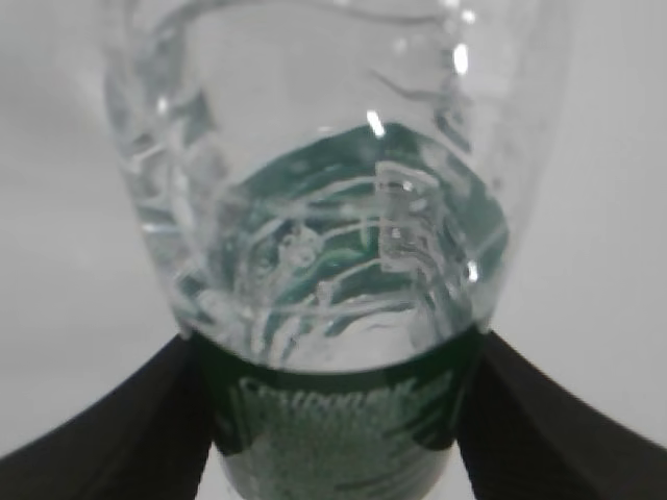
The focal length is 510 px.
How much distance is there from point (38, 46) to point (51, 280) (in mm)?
85

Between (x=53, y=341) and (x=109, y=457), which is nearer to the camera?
(x=109, y=457)

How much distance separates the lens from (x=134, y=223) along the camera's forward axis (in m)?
0.216

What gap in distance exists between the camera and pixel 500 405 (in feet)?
0.294

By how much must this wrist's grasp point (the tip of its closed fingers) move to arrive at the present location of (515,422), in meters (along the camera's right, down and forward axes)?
(0.030, 0.006, -0.038)

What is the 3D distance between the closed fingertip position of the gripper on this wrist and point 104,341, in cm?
13.8

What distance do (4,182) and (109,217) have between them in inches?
1.57

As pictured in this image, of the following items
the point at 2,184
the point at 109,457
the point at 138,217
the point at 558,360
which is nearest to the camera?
the point at 109,457

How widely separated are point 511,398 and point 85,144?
6.87 inches

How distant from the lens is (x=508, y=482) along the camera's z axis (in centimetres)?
8.7

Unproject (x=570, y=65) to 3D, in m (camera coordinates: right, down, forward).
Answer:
(0.136, -0.096, 0.299)

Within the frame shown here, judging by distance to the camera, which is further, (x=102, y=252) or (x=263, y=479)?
(x=102, y=252)

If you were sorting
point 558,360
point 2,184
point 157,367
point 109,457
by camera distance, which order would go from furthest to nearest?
1. point 558,360
2. point 2,184
3. point 157,367
4. point 109,457

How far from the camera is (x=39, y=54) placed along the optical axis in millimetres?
174

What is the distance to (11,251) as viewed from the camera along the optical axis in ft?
0.601

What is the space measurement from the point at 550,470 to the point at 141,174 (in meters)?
0.206

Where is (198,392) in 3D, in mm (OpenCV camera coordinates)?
(-27, 32, 102)

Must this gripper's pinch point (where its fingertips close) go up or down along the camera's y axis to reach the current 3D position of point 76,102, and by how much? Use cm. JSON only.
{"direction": "up", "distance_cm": 7.2}

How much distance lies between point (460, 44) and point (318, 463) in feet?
0.896

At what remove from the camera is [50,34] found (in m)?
0.175

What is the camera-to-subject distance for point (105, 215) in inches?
8.11

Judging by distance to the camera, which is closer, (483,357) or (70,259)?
(483,357)

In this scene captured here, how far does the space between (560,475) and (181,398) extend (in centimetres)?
6.3

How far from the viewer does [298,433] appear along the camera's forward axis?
74 millimetres

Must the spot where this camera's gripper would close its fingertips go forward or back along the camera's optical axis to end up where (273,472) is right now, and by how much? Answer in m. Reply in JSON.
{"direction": "back", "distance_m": 0.038}

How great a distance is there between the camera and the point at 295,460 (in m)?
0.079

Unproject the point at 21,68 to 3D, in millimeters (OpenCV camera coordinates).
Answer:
(-104, -54, 171)
